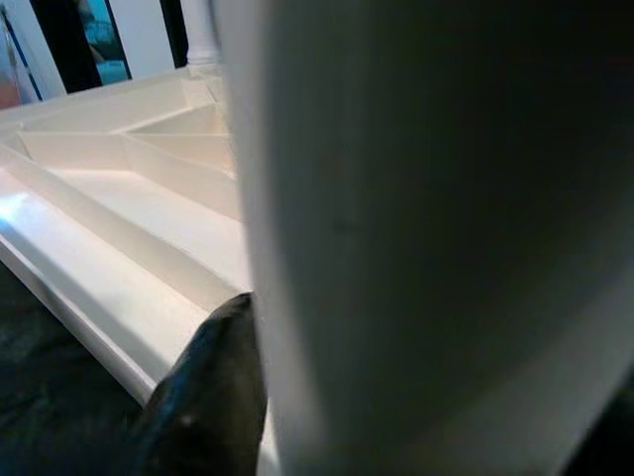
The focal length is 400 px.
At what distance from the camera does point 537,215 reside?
8.2 centimetres

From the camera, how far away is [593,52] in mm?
64

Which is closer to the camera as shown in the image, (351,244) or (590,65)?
(590,65)

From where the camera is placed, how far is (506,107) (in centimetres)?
6.5

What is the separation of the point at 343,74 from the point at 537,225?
0.165 ft

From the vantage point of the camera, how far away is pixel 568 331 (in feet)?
0.335

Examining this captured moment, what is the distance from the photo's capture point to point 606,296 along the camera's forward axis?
9.0 cm

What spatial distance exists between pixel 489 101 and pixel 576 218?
37 millimetres

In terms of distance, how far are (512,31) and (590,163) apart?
0.100 feet

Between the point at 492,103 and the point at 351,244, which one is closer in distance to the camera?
the point at 492,103

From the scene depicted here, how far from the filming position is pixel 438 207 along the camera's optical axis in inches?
3.26

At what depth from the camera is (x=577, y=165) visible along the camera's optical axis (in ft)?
0.241

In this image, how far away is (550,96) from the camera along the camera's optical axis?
6.4 cm

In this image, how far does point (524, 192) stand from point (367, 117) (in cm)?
3.5

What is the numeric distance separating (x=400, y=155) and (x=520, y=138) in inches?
0.82

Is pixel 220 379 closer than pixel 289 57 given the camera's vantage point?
Yes

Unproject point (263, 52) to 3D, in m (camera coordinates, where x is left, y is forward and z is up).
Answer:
(0.014, 0.107, 0.048)

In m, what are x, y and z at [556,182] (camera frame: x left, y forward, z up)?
(-0.046, 0.077, 0.010)

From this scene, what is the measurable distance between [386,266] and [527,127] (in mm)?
37

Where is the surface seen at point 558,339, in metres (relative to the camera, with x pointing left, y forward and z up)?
(-0.063, 0.104, -0.028)

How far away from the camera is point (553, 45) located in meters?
0.061
